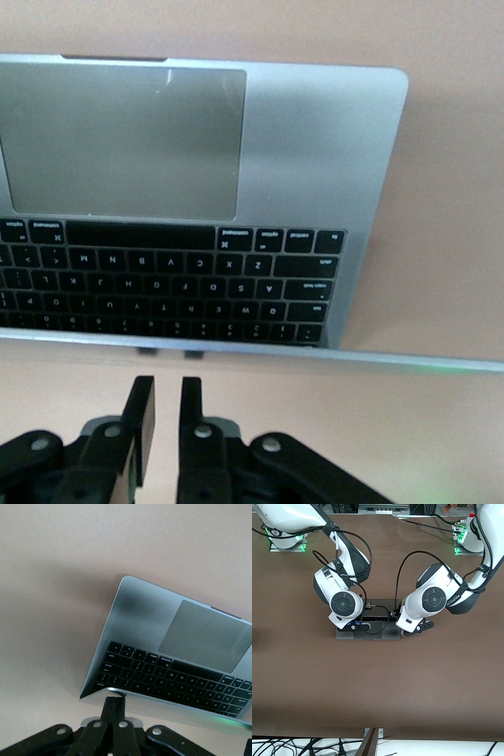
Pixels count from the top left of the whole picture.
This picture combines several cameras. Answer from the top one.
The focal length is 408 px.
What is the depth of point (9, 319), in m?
0.290
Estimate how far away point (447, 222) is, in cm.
25.5
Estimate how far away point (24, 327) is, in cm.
29.4
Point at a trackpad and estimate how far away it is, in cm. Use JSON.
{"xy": [120, 137], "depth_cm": 22.6}
